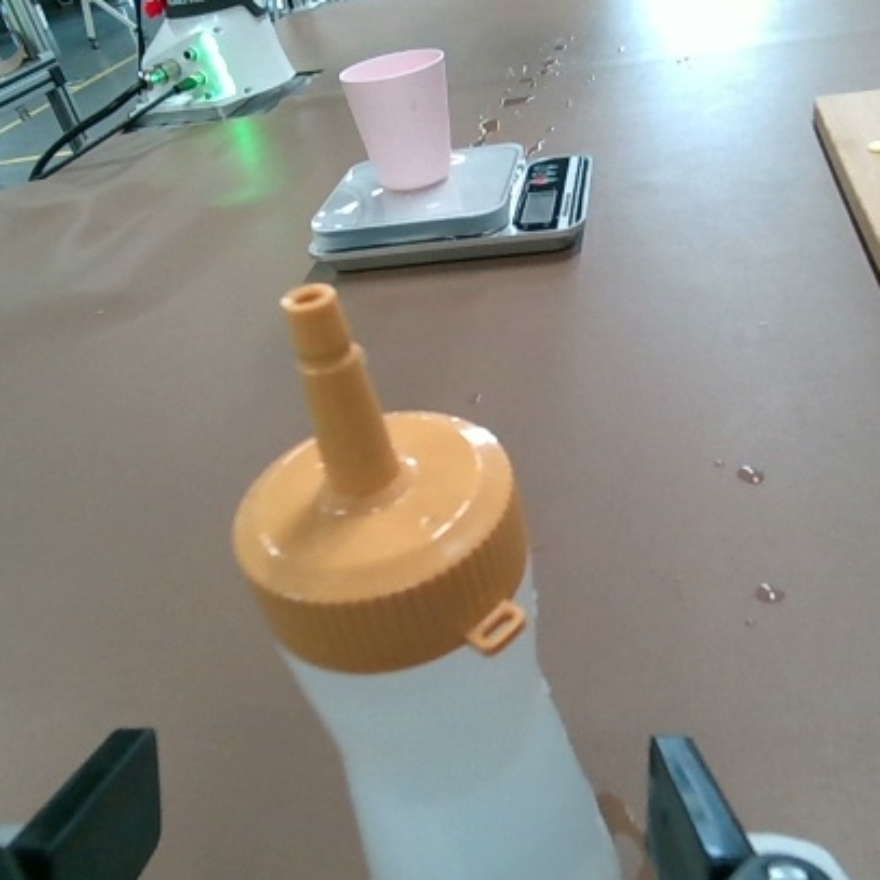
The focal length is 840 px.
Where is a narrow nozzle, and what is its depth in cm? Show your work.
Location: (353, 442)
Edge pixels: (304, 286), (370, 494)
Span in pixels = √((370 - 304)² + (494 - 286)²) = 218 px
True span ≈ 3.7 cm
Distance from the camera = focal length × true span / span in pixels = 840 × 3.7 / 218 = 14.3 cm
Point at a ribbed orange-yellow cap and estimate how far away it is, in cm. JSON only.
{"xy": [381, 535], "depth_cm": 13.9}
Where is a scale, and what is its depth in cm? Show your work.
Location: (500, 204)
Edge pixels: (313, 219), (588, 192)
Span in pixels = √((588 - 313)² + (219 - 192)²) = 276 px
True span ≈ 20.2 cm
Distance from the camera = focal length × true span / span in pixels = 840 × 20.2 / 276 = 61.5 cm
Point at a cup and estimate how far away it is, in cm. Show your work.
Location: (396, 91)
Edge pixels: (391, 54), (402, 189)
Span in pixels = √((402 - 391)² + (189 - 54)²) = 135 px
True span ≈ 9.7 cm
Distance from the camera = focal length × true span / span in pixels = 840 × 9.7 / 135 = 60.4 cm
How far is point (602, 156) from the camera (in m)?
0.712
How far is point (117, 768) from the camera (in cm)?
13.2
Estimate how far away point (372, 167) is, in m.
0.671
